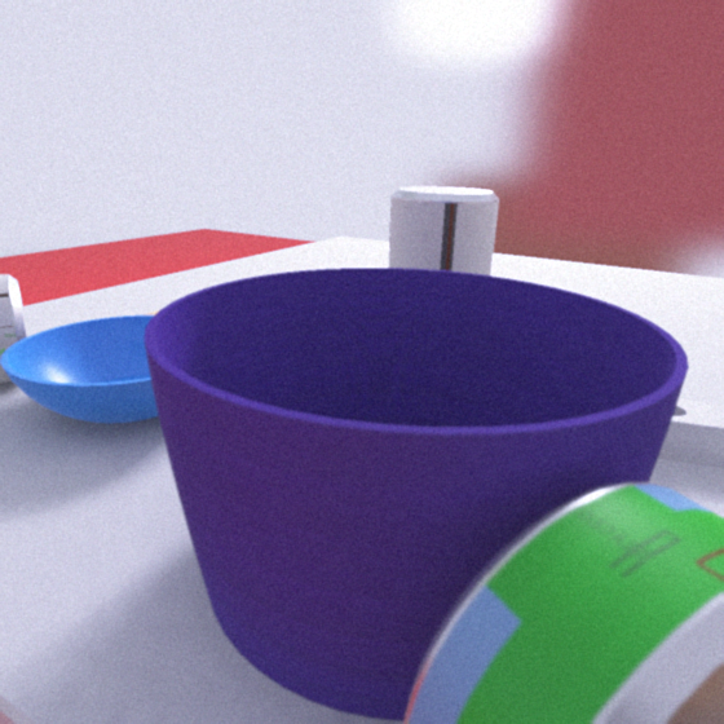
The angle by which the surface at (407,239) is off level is 90 degrees.
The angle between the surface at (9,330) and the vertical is 13 degrees.
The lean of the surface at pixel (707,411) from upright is 90 degrees.
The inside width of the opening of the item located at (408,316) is 15.7 centimeters.
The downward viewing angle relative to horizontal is 21 degrees.
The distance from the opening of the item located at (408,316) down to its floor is 9.0 centimeters.
